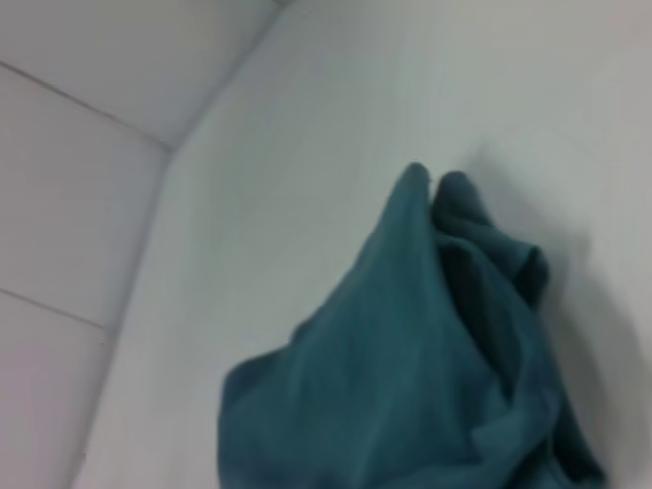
- Is the gap between the camera and the surface at [168, 26] smaller than 2 m?
(A) Yes
(B) No
- (A)
- Report the depth value at the surface at [289, 110].
(A) 0.82 m
(B) 0.51 m
(C) 1.32 m
- (A)
- How far is the surface at [225, 351] located from the surface at [177, 157]?
(A) 1.23 m
(B) 2.21 m
(C) 0.68 m
- (C)
- Is the surface at [91, 488] farther from the camera than the surface at [177, 157], or is it the other way around?
(A) the surface at [91, 488]
(B) the surface at [177, 157]
- (B)
- Depth reading at the surface at [594, 463]?
(A) 0.47 m
(B) 0.80 m
(C) 0.27 m
- (C)
- Guess how far the surface at [225, 351] is from the lens.
(A) 3.23 m
(B) 0.67 m
(C) 1.47 m
(D) 7.11 m
- (B)
